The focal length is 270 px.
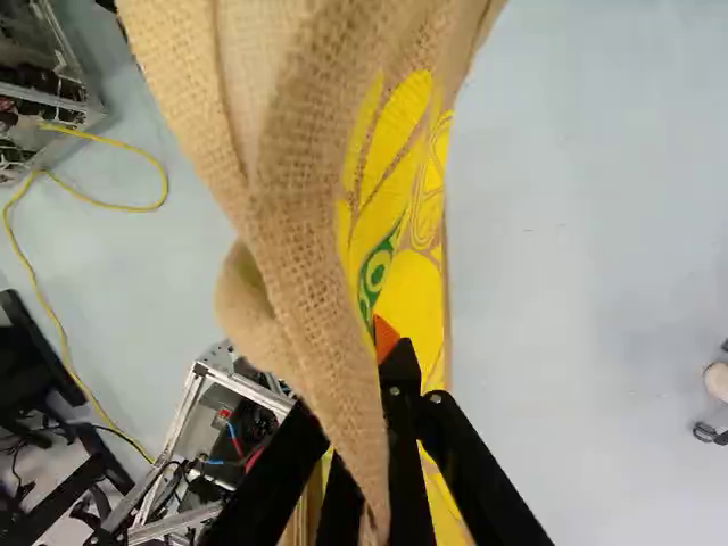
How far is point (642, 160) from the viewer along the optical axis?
0.800m

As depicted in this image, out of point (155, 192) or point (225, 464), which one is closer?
point (225, 464)

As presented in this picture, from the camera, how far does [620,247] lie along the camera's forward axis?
34.64 inches

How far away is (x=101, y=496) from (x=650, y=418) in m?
2.583

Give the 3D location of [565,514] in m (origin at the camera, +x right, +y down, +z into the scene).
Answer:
(0.886, 1.078, 1.226)

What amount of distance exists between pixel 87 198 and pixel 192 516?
1.144 metres

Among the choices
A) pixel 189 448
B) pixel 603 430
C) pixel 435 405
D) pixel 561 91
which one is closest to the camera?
pixel 435 405

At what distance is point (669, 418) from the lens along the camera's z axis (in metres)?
1.045

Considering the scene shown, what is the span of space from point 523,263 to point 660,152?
500 millimetres

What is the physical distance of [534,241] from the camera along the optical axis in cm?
90.3

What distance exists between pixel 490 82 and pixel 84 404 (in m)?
2.121

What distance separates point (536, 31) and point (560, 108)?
21.7cm

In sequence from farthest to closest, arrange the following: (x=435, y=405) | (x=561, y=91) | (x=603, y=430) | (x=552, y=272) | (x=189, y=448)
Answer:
(x=603, y=430) > (x=552, y=272) > (x=561, y=91) > (x=189, y=448) > (x=435, y=405)

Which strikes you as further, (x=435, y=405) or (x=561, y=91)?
(x=561, y=91)

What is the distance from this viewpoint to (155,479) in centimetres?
51.4

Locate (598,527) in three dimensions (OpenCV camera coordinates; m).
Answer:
(1.059, 1.158, 1.231)

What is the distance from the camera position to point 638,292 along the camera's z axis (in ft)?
3.007

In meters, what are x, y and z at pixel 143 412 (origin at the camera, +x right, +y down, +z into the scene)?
(-1.079, 0.596, 1.232)

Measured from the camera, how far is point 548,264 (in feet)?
3.015

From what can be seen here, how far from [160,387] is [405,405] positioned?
149.0 centimetres

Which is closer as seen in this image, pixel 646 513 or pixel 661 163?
pixel 661 163

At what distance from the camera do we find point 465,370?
106.0 cm

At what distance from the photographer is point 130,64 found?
82.7cm
